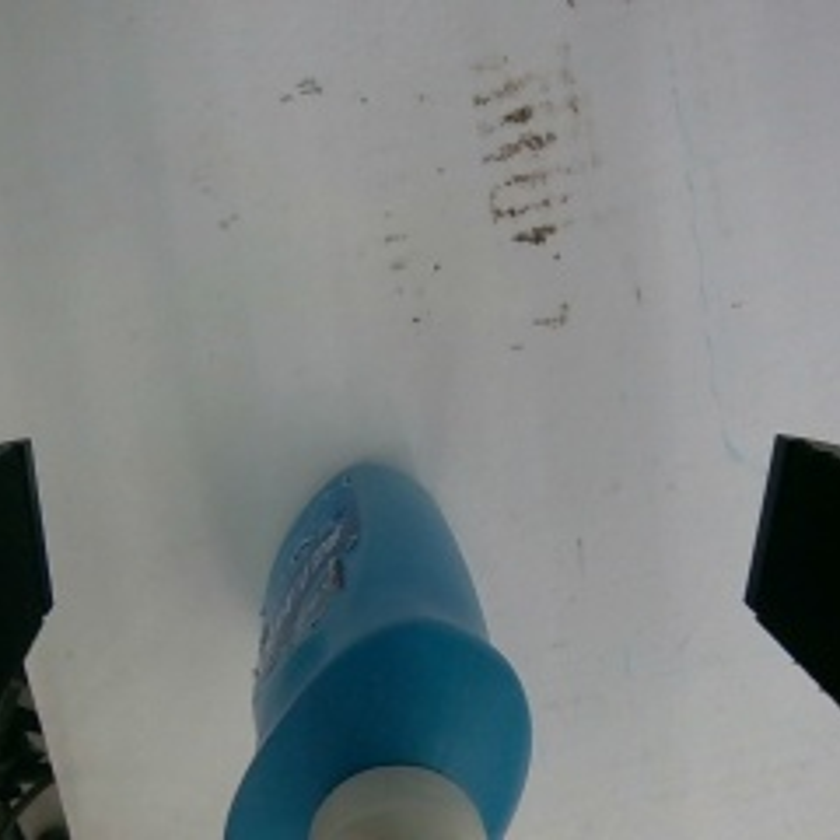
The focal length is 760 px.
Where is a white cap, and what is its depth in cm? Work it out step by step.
Position in the image: (393, 803)
Edges: (323, 803), (470, 803)
Size in the image = 470 - 323 = 147 px
Actual size ≈ 2.6 cm
Depth = focal length × actual size / size in the image = 760 × 2.6 / 147 = 13.4 cm
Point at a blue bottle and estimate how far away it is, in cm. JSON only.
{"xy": [390, 698], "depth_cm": 14.8}
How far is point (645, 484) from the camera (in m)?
0.308
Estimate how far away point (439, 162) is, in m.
0.291
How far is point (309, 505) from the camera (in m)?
0.301
